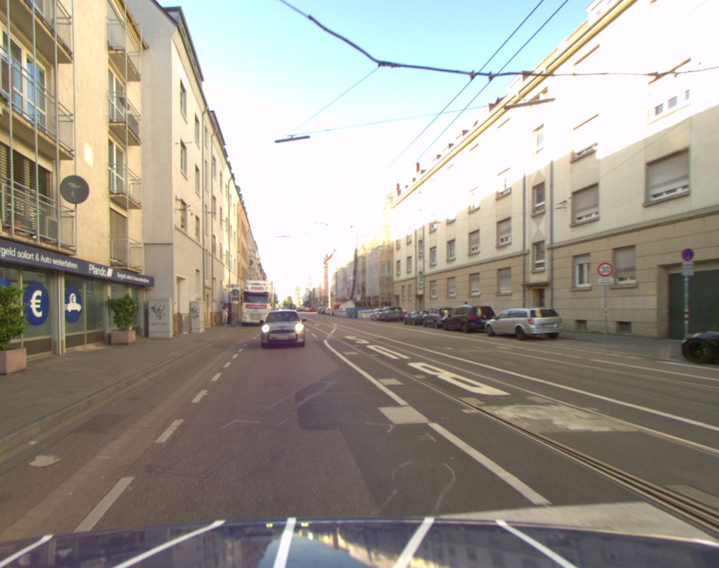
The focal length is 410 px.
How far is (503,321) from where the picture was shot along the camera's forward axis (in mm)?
21612

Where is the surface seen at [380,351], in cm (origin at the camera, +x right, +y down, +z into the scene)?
(61, 243, 1474)

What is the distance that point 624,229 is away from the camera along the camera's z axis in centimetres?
1987

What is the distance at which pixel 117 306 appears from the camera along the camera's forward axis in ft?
45.9

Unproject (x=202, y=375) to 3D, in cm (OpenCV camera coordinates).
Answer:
(-403, 232, 967)

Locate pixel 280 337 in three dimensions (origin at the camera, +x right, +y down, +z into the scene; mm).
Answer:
(-3001, 1978, 14631)

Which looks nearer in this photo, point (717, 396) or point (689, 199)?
point (717, 396)

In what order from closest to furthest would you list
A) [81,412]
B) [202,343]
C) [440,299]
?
[81,412], [202,343], [440,299]

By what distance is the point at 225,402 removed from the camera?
691cm

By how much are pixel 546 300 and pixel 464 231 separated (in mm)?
11642

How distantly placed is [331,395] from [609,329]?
57.1 feet

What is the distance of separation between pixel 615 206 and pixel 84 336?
22.5 meters

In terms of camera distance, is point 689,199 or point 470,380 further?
point 689,199

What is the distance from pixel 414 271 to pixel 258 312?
2067cm

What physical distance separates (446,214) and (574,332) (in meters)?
18.4

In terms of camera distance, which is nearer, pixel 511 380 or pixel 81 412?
pixel 81 412

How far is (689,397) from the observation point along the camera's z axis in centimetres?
795

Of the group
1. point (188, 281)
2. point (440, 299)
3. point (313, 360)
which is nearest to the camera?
point (313, 360)

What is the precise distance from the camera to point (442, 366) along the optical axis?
11.3 m

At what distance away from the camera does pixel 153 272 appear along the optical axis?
60.2 feet

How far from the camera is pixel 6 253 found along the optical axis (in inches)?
308

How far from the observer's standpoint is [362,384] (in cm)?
852

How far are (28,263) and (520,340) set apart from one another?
758 inches
